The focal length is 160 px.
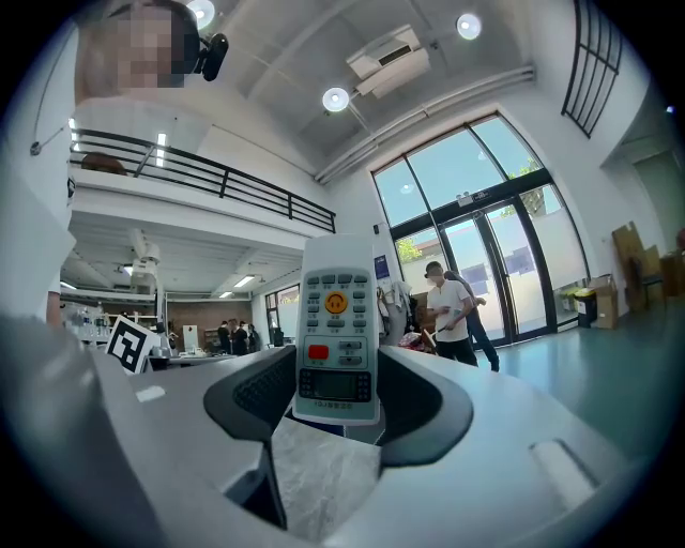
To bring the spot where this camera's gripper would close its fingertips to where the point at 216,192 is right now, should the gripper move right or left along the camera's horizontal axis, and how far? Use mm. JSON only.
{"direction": "left", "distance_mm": 1809}

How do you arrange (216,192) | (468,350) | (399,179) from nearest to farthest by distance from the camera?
1. (468,350)
2. (216,192)
3. (399,179)

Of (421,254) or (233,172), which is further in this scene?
(421,254)

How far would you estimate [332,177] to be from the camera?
3.95 m

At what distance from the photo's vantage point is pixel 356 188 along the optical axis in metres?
3.71

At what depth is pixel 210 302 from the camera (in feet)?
17.09

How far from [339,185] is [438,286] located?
11.895ft

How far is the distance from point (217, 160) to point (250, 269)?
8.525ft

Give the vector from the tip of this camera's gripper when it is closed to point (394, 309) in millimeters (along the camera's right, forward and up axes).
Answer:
(966, 2641, -647)

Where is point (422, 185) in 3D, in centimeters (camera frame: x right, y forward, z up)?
(170.3, 293.9, 176.0)

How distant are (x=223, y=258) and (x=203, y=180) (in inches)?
62.92

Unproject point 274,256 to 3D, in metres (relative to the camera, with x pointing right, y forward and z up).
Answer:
(-1.447, 3.424, 0.309)

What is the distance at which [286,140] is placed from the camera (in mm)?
3198

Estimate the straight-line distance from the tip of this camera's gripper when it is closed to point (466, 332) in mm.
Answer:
1881

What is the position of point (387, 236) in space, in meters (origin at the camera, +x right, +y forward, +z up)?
(0.965, 3.166, 0.695)

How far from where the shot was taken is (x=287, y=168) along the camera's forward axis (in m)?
3.38

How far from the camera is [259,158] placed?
9.207 feet

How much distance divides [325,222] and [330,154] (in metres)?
2.29

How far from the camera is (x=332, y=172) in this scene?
3.84 metres

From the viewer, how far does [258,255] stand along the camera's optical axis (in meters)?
3.18

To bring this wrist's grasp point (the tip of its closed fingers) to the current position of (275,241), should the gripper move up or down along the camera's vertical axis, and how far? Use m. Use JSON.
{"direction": "up", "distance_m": 0.492}

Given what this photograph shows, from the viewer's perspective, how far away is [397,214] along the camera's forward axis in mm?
3276

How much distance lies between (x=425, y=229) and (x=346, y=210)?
1.91m

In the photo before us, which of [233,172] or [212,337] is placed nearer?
[233,172]

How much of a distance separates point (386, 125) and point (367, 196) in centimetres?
161.6

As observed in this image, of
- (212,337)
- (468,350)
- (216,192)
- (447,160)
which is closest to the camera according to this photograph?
(468,350)

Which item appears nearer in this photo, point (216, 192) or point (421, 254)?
point (216, 192)
